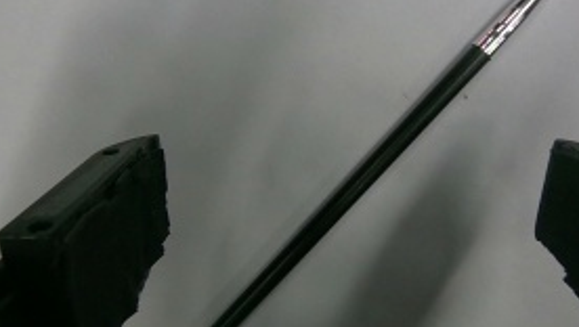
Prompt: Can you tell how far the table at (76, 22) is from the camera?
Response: 13.5 cm.

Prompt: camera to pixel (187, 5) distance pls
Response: 12.9 cm from the camera.

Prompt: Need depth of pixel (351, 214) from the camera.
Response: Depth: 12.9 cm.

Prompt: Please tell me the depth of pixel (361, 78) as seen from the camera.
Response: Estimated at 12.4 cm.

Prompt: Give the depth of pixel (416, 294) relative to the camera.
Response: Roughly 12.9 cm.

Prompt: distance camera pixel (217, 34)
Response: About 12.9 cm from the camera.

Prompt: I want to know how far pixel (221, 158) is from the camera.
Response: Around 13.3 cm.

